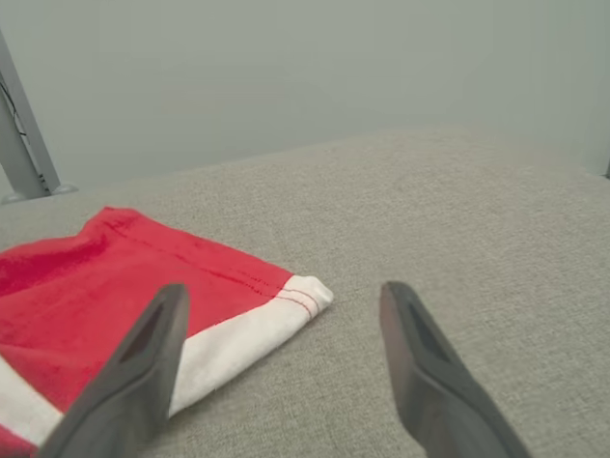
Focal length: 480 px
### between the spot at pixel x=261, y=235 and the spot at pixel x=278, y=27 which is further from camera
The spot at pixel x=278, y=27, by depth.

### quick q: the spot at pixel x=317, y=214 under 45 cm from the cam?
Yes

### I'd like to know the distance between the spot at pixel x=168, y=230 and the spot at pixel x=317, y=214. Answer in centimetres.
Best guess: 9.0 cm.

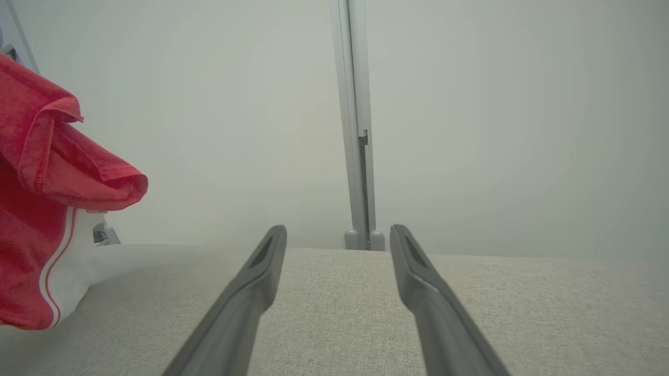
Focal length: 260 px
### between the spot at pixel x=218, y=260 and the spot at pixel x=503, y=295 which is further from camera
The spot at pixel x=218, y=260, by depth.

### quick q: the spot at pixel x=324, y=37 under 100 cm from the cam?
Yes

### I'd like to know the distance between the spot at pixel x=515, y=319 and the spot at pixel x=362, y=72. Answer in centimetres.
Best guess: 52.1 cm.

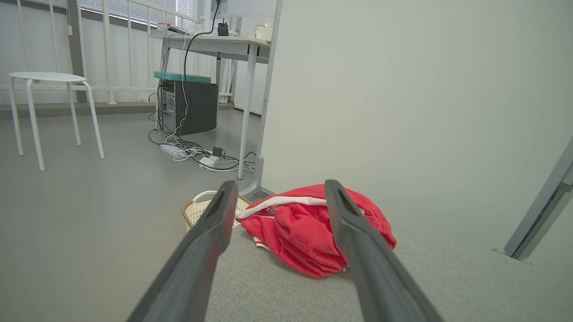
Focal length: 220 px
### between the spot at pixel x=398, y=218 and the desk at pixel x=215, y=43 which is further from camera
The desk at pixel x=215, y=43, by depth.

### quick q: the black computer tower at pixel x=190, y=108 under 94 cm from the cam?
No

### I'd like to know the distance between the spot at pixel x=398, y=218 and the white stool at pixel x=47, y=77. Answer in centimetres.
Best guess: 154.6 cm.

